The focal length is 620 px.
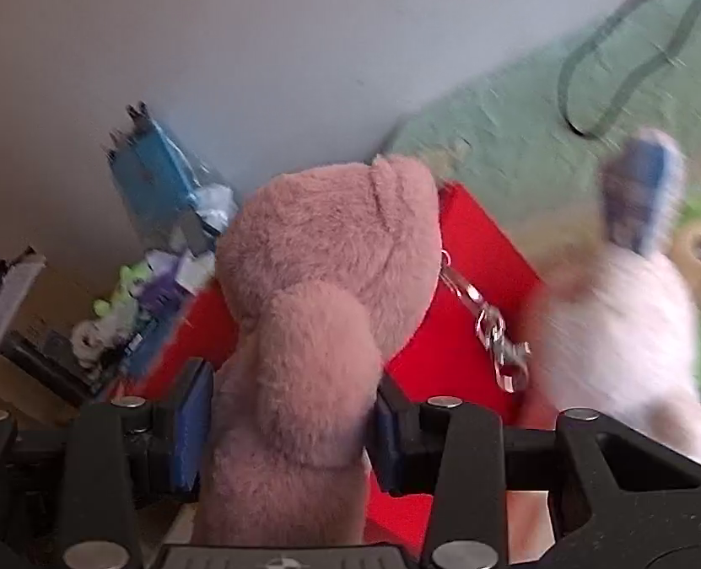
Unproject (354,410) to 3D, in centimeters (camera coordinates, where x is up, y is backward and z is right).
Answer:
(-2.4, -11.5, 0.1)

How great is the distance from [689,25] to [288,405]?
21.45 inches

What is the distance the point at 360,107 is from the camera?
88.3 centimetres

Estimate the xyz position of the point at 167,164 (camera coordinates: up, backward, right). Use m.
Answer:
(0.214, -1.081, -0.329)

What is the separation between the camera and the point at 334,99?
889 mm

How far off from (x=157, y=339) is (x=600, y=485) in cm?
101.6

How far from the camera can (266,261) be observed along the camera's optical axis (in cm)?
13.5

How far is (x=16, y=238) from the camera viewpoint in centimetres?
197.4

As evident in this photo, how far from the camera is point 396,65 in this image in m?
0.80

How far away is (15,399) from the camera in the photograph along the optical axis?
1.27m

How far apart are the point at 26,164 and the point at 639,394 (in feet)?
5.32

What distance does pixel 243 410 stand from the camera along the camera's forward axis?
0.12 metres

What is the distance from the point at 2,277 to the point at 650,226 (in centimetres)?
161.1

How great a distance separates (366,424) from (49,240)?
195.6 cm

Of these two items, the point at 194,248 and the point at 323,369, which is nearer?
the point at 323,369

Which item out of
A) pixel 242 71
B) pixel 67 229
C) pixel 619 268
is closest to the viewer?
pixel 619 268

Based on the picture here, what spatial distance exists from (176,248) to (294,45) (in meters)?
0.48

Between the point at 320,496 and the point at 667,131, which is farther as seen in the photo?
the point at 667,131

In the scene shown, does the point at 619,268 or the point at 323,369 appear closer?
the point at 323,369

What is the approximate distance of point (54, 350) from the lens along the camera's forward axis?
135.3 centimetres

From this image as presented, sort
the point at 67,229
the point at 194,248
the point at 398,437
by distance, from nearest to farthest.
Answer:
1. the point at 398,437
2. the point at 194,248
3. the point at 67,229

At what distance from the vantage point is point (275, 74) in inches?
35.21

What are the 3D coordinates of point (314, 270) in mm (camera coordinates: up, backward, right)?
(3, -135, -8)
